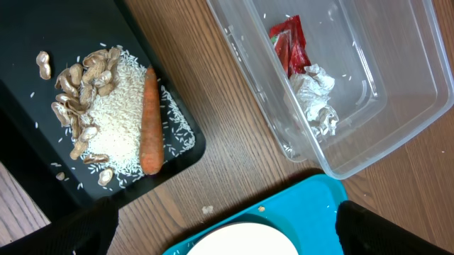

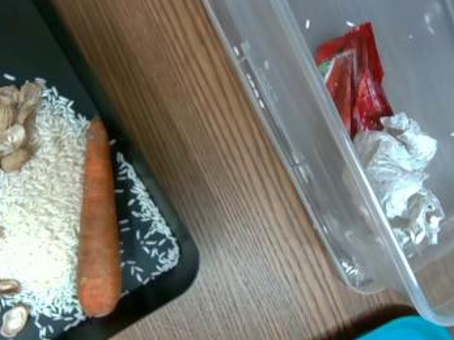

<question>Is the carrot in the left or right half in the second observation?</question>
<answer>left</answer>
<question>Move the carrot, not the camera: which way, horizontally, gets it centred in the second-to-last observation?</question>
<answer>right</answer>
